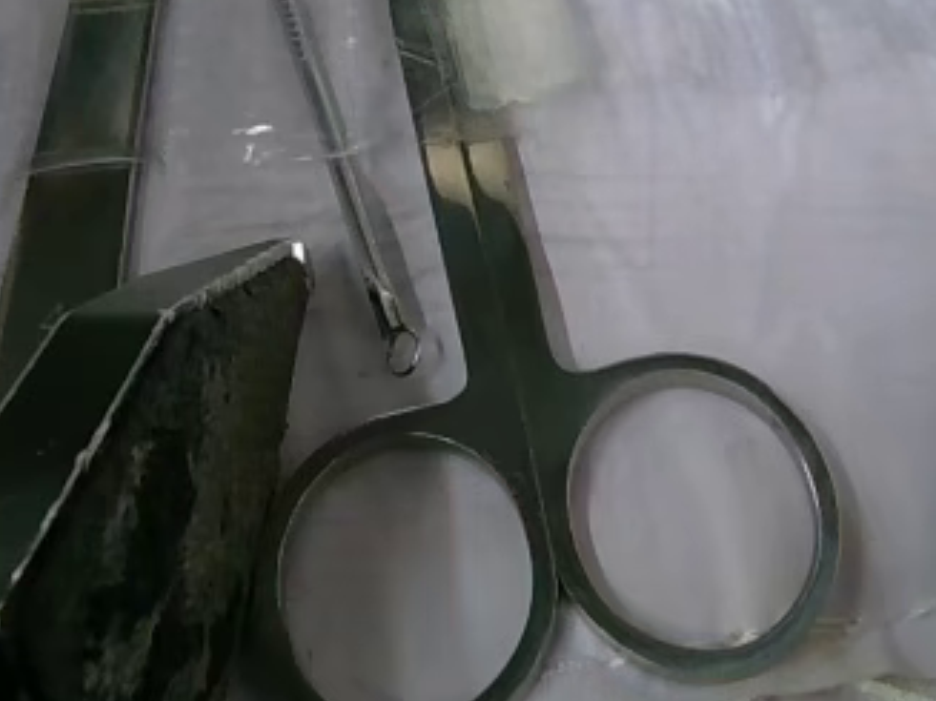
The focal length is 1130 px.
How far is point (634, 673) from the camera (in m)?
0.084
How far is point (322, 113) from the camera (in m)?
0.116
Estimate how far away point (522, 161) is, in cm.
11.3
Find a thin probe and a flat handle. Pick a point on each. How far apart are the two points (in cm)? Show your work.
Thin probe: pixel (307, 61), depth ≈ 12.0 cm
Flat handle: pixel (98, 92), depth ≈ 11.6 cm
Offset across the image ≈ 2.1 cm
Depth offset = 12.0 − 11.6 = 0.4 cm
Total distance = √(offset across the image² + depth offset²) = √(2.1² + 0.4²) = 2.1 cm
